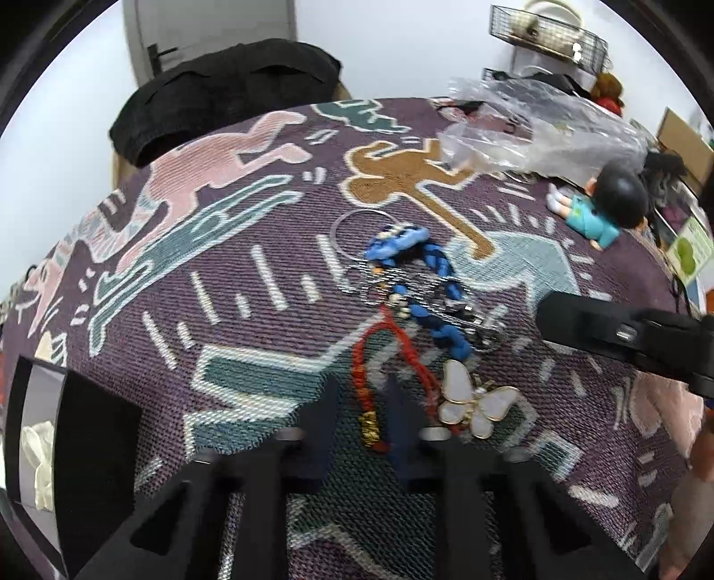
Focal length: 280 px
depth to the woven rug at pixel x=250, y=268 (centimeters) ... 17
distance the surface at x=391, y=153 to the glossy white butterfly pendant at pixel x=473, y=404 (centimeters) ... 25
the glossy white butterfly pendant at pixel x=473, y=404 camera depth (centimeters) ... 12
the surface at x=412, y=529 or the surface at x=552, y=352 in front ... surface at x=412, y=529
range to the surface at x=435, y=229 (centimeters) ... 19
